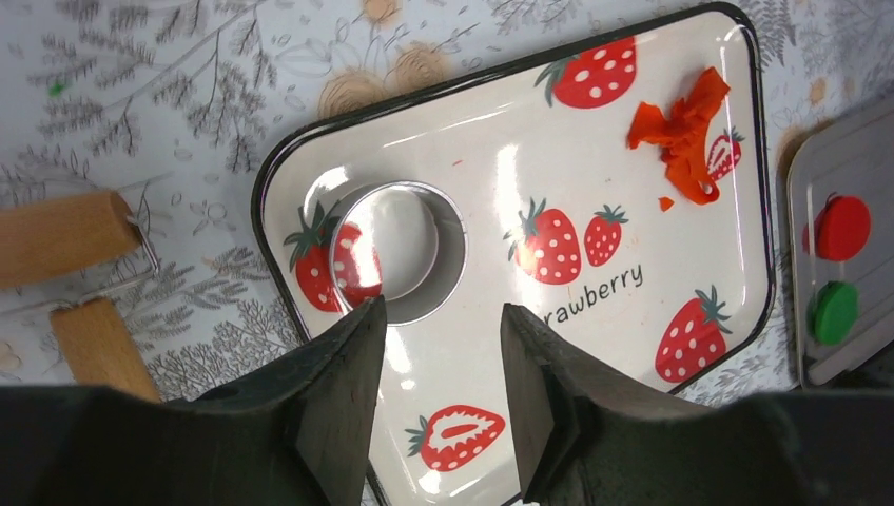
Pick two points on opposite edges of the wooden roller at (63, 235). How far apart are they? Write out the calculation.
Physical size ≈ 2.8 cm
Opposite edges: (55, 199), (72, 271)
Size in the image = √((72 − 55)² + (271 − 199)²) = 74 px
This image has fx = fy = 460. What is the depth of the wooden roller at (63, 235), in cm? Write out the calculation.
Depth = focal length × physical size / size in the image = 460 × 2.8 / 74 = 17.4 cm
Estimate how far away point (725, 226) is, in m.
0.36
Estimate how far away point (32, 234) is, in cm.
16.8
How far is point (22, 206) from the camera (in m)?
0.17
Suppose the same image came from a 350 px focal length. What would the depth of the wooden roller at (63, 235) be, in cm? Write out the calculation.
Depth = focal length × physical size / size in the image = 350 × 2.8 / 74 = 13.2 cm
